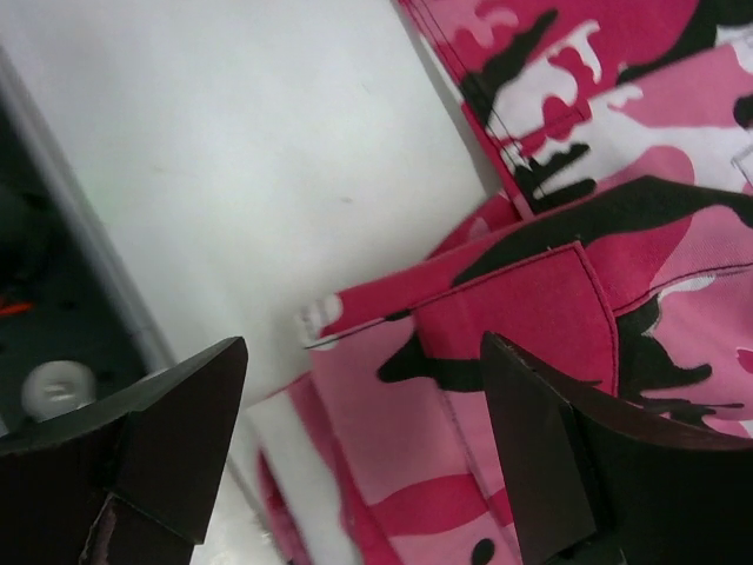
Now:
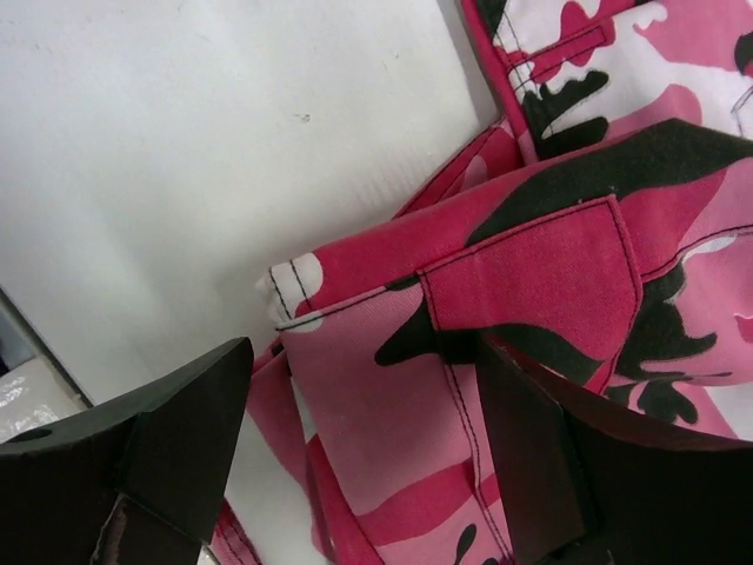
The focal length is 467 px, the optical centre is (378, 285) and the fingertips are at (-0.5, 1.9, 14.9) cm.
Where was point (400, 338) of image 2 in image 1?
[397, 359]
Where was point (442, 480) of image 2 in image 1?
[452, 487]
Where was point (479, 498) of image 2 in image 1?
[494, 515]
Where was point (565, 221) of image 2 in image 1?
[537, 265]
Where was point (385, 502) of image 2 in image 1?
[392, 495]
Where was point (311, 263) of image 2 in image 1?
[332, 300]
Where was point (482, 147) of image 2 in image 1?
[484, 211]
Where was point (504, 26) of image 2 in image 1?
[494, 120]
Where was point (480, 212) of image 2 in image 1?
[464, 261]
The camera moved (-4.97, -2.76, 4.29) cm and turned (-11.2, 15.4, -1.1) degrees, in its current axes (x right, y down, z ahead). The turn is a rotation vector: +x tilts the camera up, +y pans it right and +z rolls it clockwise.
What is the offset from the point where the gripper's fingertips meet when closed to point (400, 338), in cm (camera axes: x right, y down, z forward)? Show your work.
In image 1: (397, 359)
Lens distortion: small
With the camera's turn undone = (397, 359) rotated by (11.2, -15.4, 1.1) degrees = (269, 266)
Parallax in x = 269 − 400 = -131 px
Pixels from centre = 269 − 378 = -109 px
Depth = (focal length × move right − pixels from centre × move ahead) / parallax = (467 × (-4.97) − (-109) × 4.29) / (-131) = (-2320.99 − (-467.61)) / (-131) = -1853.38 / (-131) = 14.1 cm
Right of the camera = (x − centre x) × depth / focal length = (400 − 378) × 14.1 / 467 = 0.7 cm
Down from the camera = (y − centre y) × depth / focal length = (338 − 285) × 14.1 / 467 = 1.6 cm
From the fingertips = (right, down, depth) − fingertips = (0.7, 1.6, 14.1) − (-0.5, 1.9, 14.9) = (1.2, -0.3, -0.8) cm
Between the fingers? yes
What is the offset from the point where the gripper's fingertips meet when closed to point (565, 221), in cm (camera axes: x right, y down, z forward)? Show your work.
In image 1: (537, 265)
Lens distortion: small
With the camera's turn undone = (537, 265) rotated by (11.2, -15.4, 1.1) degrees = (409, 176)
Parallax in x = 409 − 565 = -156 px
Pixels from centre = 409 − 378 = 31 px
Depth = (focal length × move right − pixels from centre × move ahead) / parallax = (467 × (-4.97) − 31 × 4.29) / (-156) = (-2320.99 − 132.99) / (-156) = -2453.98 / (-156) = 15.7 cm
Right of the camera = (x − centre x) × depth / focal length = (565 − 378) × 15.7 / 467 = 6.3 cm
Down from the camera = (y − centre y) × depth / focal length = (221 − 285) × 15.7 / 467 = -2.2 cm
From the fingertips = (right, down, depth) − fingertips = (6.3, -2.2, 15.7) − (-0.5, 1.9, 14.9) = (6.8, -4.1, 0.8) cm
Between the fingers? no
